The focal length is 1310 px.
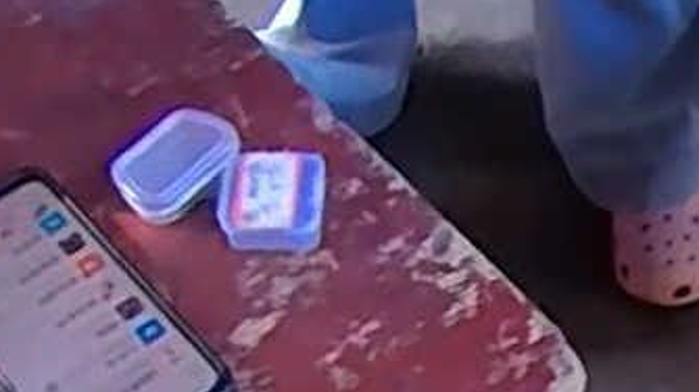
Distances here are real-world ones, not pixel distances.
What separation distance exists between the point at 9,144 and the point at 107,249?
0.297 feet

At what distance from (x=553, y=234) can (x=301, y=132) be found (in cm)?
62.0

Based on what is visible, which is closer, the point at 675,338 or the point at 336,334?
the point at 336,334

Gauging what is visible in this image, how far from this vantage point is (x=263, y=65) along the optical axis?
2.231 ft

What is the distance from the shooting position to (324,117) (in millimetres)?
655

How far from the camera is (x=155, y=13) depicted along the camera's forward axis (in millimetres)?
701

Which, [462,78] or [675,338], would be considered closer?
[675,338]

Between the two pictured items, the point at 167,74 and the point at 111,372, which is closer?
the point at 111,372

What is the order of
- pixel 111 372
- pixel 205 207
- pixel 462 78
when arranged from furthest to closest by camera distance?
pixel 462 78, pixel 205 207, pixel 111 372

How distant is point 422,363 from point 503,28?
1.092 m

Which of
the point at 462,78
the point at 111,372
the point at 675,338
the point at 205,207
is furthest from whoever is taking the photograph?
the point at 462,78

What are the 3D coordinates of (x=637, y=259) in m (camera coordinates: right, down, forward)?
(0.254, 0.056, 1.150)

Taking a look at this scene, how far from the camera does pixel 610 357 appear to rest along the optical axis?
1119 millimetres

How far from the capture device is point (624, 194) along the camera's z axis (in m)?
1.197

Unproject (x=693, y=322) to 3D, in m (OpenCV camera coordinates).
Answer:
(0.301, 0.110, 1.134)

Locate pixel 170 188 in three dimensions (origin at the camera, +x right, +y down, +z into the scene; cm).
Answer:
(-8.3, -0.3, 61.3)

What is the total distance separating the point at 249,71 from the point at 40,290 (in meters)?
0.168

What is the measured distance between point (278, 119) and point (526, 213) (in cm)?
64.4

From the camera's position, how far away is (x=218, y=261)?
588mm

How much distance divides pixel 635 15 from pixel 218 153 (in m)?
0.579

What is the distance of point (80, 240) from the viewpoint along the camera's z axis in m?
0.590

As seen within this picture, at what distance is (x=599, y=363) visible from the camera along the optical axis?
111.6 cm

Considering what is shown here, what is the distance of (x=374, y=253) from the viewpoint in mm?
591
